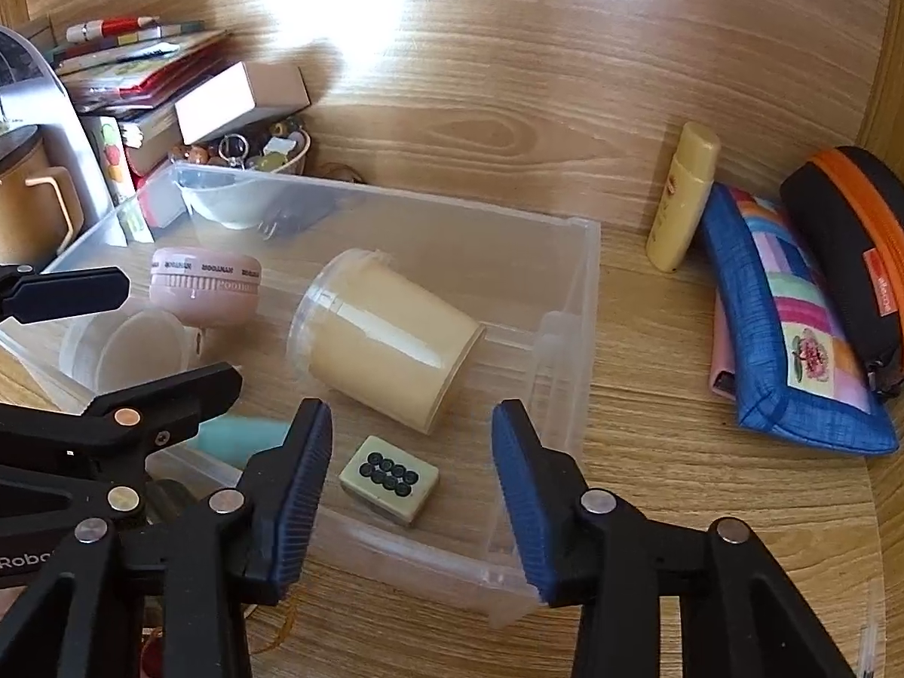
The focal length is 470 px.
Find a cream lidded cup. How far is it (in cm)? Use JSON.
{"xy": [393, 349], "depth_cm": 17.8}
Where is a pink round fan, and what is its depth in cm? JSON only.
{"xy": [205, 281], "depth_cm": 21.1}
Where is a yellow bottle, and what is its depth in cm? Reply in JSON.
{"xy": [684, 194], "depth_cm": 25.3}
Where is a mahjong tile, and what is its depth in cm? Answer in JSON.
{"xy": [390, 477], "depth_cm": 17.3}
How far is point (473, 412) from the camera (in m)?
0.219
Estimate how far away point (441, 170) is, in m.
0.347
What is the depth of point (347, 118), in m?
0.340
